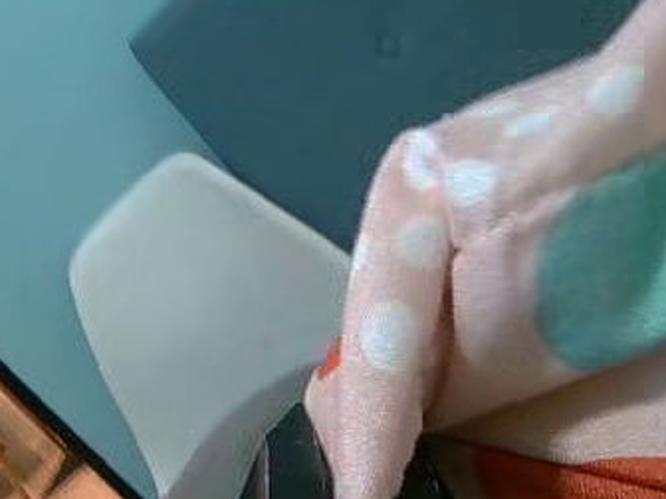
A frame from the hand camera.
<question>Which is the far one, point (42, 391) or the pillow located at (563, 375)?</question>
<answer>point (42, 391)</answer>
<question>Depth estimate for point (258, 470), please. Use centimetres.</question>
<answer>roughly 8.2 cm</answer>
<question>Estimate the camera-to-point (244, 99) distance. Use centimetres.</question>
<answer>roughly 94.3 cm</answer>
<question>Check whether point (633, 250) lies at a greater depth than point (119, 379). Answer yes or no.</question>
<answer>no</answer>
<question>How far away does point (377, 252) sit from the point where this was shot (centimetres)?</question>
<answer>roughly 8.6 cm</answer>
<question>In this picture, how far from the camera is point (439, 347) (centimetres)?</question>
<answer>roughly 8.5 cm</answer>
